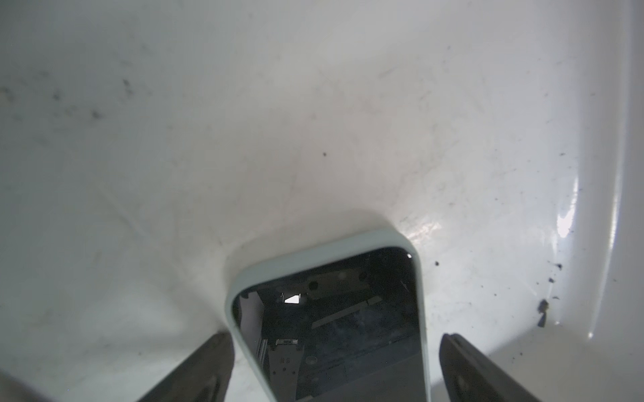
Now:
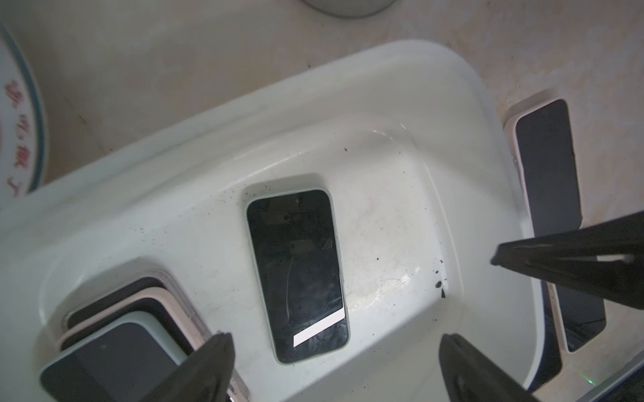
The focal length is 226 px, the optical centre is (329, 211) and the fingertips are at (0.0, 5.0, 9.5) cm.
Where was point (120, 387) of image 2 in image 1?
out of view
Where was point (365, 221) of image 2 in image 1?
[416, 189]
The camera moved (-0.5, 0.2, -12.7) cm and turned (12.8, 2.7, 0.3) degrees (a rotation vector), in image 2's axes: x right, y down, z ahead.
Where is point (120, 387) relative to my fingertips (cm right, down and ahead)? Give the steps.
Match in image 1: out of view, so can't triangulate
Depth ~ 15.7 cm
Right of the camera ~ -14.7 cm
Down from the camera ~ 11.5 cm
From the fingertips = (right, down, depth) - fingertips = (-14.7, 11.5, 15.7) - (0.0, 5.0, 9.5) = (-14.7, 6.5, 6.2) cm
Between the fingers? no
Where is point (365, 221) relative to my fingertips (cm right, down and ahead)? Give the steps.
Match in image 1: (416, 189)
Lens distortion: small
Corrected for the turn = (416, 189) rotated by (-12.8, -2.7, -0.3) degrees = (404, 239)
Disparity in x = 404 - 365 = 39 px
Pixels from centre = 404 - 329 = 75 px
Depth = (focal length * move right - pixels from centre * move ahead) / disparity = (226 * (-0.5) - 75 * (-12.7)) / 39 = (-113 - (-952.5)) / 39 = 839.5 / 39 = 21.5 cm
Right of the camera = (x - centre x) * depth / focal length = (365 - 329) * 21.5 / 226 = 3.4 cm
Down from the camera = (y - centre y) * depth / focal length = (221 - 211) * 21.5 / 226 = 1.0 cm
From the fingertips = (right, down, depth) - fingertips = (3.4, 1.0, 21.5) - (0.0, 5.0, 9.5) = (3.4, -4.0, 12.0) cm
Between the fingers? no
